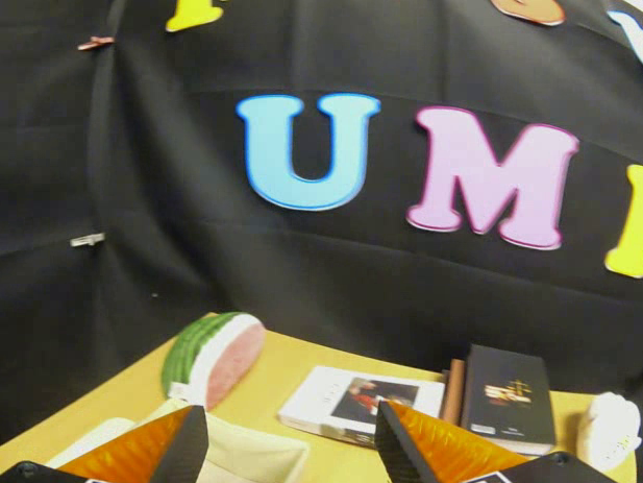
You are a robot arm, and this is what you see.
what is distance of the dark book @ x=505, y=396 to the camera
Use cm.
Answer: 45.7cm
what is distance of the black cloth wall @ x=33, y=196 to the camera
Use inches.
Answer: 28.7in
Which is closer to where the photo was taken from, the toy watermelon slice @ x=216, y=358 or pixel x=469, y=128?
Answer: The toy watermelon slice @ x=216, y=358
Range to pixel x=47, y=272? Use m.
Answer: 0.780m
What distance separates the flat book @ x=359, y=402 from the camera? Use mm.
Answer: 539mm
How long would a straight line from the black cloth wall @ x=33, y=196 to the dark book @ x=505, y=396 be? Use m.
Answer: 1.263m
